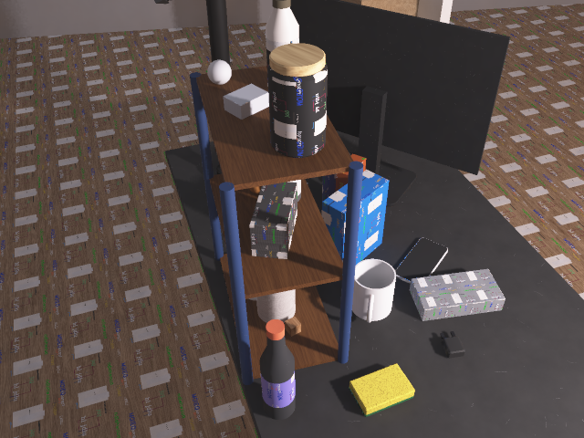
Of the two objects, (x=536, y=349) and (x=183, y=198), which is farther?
(x=183, y=198)

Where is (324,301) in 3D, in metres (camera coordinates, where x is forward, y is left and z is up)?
(1.292, -0.071, -0.181)

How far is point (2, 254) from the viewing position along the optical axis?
8.331 ft

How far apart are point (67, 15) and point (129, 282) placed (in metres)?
2.639

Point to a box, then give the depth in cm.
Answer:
(246, 101), 95.9 cm

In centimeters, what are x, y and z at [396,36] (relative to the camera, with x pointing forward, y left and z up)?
(133.4, -23.7, 41.2)

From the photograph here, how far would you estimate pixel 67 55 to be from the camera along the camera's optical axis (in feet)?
13.182

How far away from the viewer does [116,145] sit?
10.389 feet

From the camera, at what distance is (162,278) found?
2.415 meters

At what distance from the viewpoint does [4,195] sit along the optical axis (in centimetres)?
284.9

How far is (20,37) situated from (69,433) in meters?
3.323

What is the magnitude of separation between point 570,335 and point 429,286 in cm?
29.9

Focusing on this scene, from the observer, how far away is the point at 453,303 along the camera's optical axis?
1.232 meters

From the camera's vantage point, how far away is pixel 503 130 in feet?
10.590

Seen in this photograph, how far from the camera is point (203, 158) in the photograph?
1.202 meters

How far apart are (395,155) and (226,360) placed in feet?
3.143

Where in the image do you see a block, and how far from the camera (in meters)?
(293, 326), 1.198 meters

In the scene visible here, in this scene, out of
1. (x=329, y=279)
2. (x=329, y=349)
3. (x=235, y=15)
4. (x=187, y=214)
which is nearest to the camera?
(x=329, y=279)

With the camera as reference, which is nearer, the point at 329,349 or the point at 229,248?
the point at 229,248
